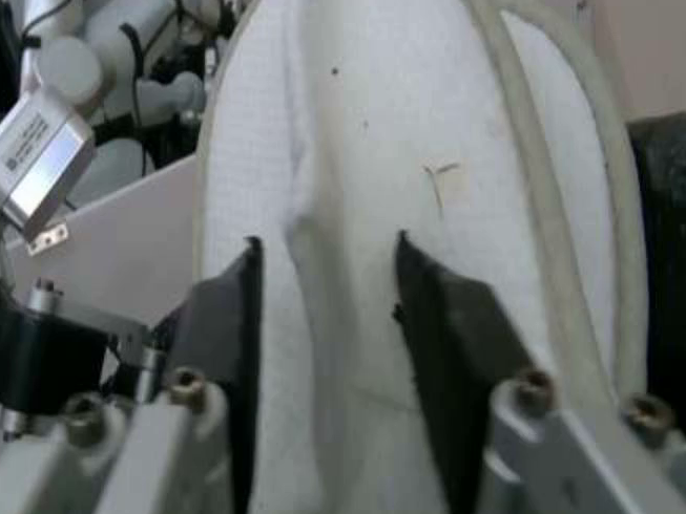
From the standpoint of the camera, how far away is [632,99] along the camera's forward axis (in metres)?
0.88

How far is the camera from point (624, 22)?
86.2 centimetres

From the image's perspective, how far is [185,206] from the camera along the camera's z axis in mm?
591

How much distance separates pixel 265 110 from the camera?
166 millimetres

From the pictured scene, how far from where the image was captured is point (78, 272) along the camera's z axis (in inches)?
21.23

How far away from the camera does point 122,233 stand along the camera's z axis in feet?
1.83
